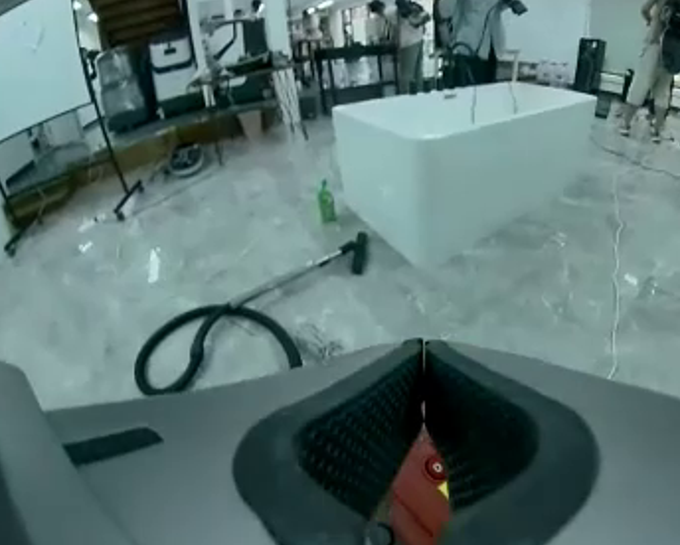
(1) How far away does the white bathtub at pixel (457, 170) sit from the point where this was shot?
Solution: 1001 millimetres.
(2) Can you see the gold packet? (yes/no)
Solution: No.
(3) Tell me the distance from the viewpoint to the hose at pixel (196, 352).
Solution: 1112 millimetres.
